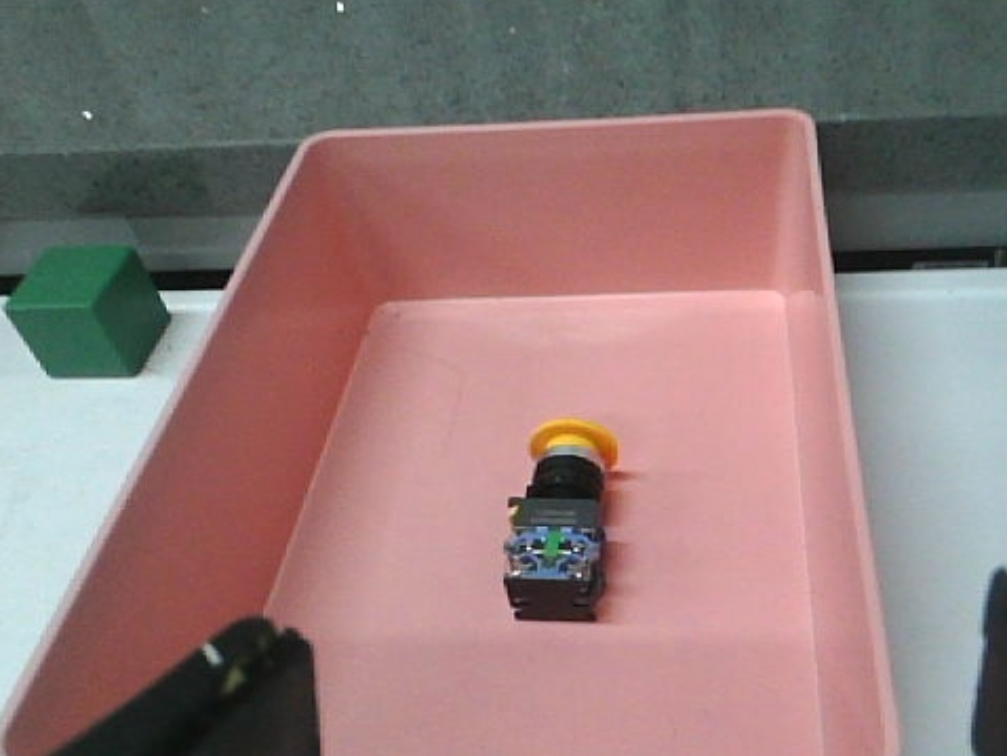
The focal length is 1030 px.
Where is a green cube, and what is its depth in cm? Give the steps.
Pixel: (87, 310)
Opposite edges: (87, 247), (87, 375)
Apparent size = 375 - 247 = 128 px
Real size: about 6.4 cm
Depth = focal length * real size / apparent size = 1030 * 6.4 / 128 = 51.5 cm
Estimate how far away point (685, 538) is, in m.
0.427
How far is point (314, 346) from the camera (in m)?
0.474
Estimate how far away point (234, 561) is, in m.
0.397
